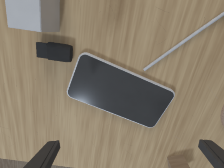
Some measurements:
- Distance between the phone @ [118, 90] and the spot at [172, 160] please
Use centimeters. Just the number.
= 16.3
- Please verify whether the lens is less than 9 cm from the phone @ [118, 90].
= no
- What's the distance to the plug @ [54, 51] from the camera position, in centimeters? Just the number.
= 17.5
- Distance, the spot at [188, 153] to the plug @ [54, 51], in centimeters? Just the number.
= 27.7
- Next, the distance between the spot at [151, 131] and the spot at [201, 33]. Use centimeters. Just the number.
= 16.3
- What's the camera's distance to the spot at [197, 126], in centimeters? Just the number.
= 23.0
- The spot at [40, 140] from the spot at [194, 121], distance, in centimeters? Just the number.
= 26.2
